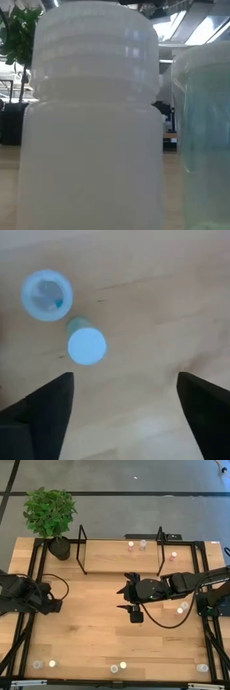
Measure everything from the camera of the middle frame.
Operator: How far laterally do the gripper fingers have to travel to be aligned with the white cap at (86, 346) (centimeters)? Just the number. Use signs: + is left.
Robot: 2.2
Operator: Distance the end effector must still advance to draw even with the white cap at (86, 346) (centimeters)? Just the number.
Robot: 3.6
